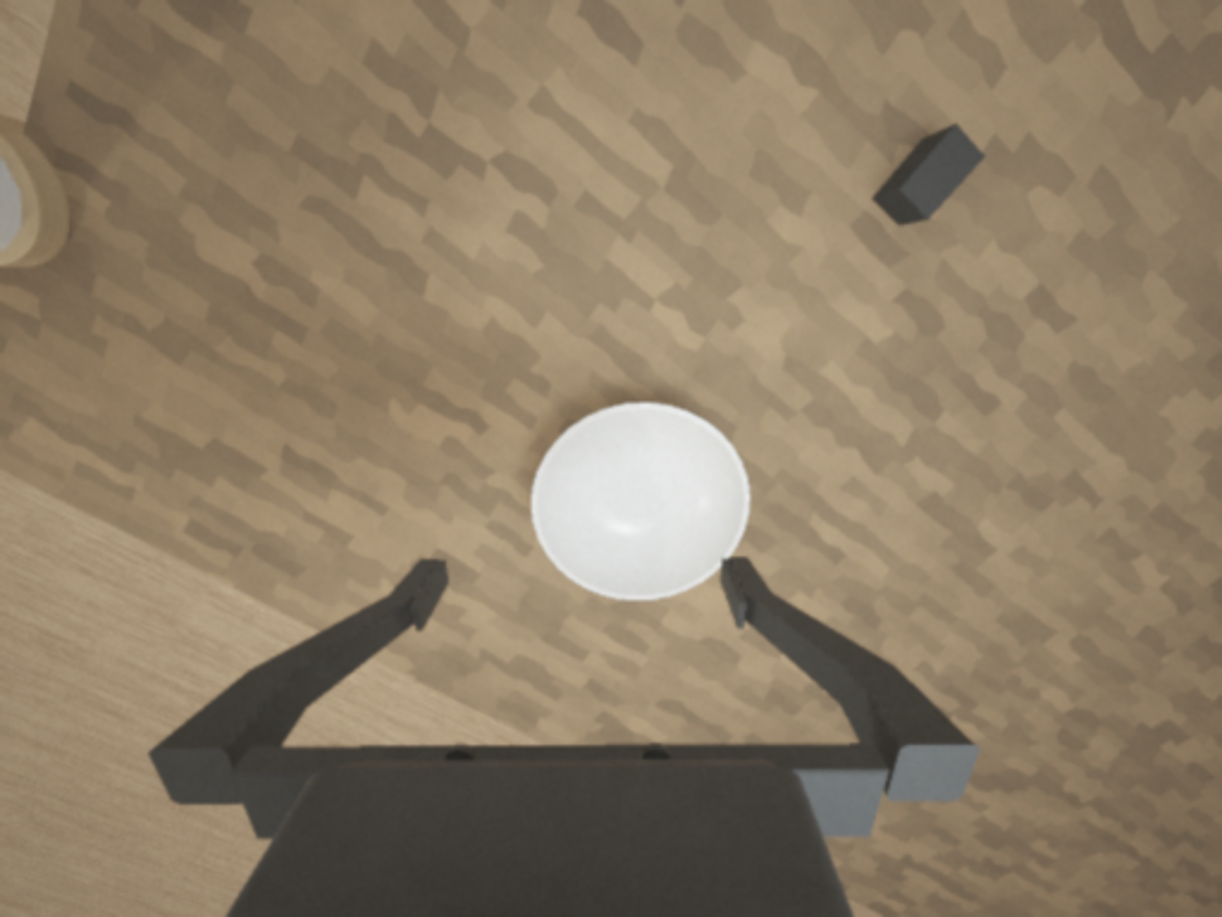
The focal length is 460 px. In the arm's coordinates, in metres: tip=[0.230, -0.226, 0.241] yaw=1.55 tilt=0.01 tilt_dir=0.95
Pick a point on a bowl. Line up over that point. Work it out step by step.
Bowl: at (640, 502)
Spot straight below the gripper: (597, 422)
Gap right in the picture ≈ 0.033 m
Gap up in the picture ≈ -0.073 m
Picture right, in the arm's axes = (cos(yaw), sin(yaw)) = (cos(1.55), sin(1.55)) = (0.021, 1.000)
Picture up, in the arm's axes = (-sin(yaw), cos(yaw)) = (-1.000, 0.021)
Move = gap right · picture right + gap up · picture up = 0.033 · (0.021, 1.000) + (-0.073) · (-1.000, 0.021) = (0.074, 0.031) m
New position = tip + move = (0.230, -0.226) + (0.074, 0.031) = (0.304, -0.195) m
Distance to move = √(0.074² + 0.031²) = 0.080 m
Already lined up (within 0.02 m)? 0.080 ≥ 0.02, so no
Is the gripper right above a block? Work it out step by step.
Block: at (929, 175)
Spot straight below the gripper: (597, 422)
Gap right in the picture ≈ 0.194 m
Gap up in the picture ≈ 0.147 m
Picture right, in the arm's axes = (cos(yaw), sin(yaw)) = (cos(1.55), sin(1.55)) = (0.021, 1.000)
Picture up, in the arm's axes = (-sin(yaw), cos(yaw)) = (-1.000, 0.021)
Move = gap right · picture right + gap up · picture up = 0.194 · (0.021, 1.000) + 0.147 · (-1.000, 0.021) = (-0.143, 0.197) m
New position = tip + move = (0.230, -0.226) + (-0.143, 0.197) = (0.087, -0.029) m
Distance to move = √((-0.143)² + 0.197²) = 0.243 m
Lined up (within 0.02 m)? 0.243 ≥ 0.02, so no
